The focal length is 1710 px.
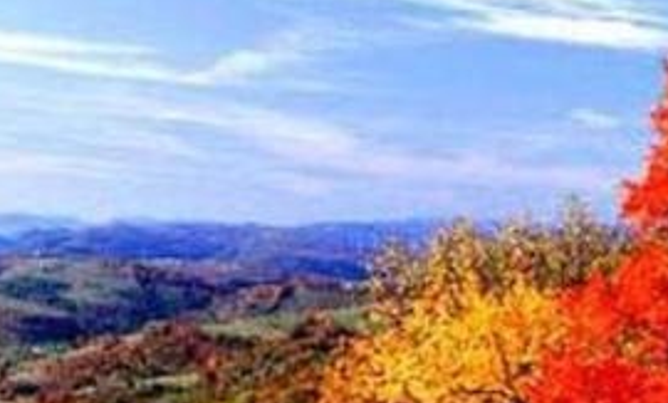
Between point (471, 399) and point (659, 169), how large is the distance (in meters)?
16.0

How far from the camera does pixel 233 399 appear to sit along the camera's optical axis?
76.4 m

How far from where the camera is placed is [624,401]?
1355 inches

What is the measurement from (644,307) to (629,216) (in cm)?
511

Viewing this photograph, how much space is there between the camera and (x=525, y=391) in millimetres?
38208

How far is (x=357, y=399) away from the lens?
153ft

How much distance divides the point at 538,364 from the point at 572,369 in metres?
3.44

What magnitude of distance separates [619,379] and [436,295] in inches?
684

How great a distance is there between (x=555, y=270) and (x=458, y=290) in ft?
22.3

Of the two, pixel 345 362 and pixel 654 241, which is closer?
pixel 654 241

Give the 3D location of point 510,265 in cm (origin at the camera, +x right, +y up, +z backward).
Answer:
(602, -218, -5841)

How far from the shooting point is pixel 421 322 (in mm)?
42274

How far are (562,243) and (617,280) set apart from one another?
28707 mm

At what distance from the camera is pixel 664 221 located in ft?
83.6

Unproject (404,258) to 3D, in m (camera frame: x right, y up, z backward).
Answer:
(2.73, -2.19, -66.39)

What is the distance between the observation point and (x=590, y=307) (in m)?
31.3

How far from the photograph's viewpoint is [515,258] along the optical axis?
5855 cm

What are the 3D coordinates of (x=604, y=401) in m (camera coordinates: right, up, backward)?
(5.50, -4.06, -35.01)

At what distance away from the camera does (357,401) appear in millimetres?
46751
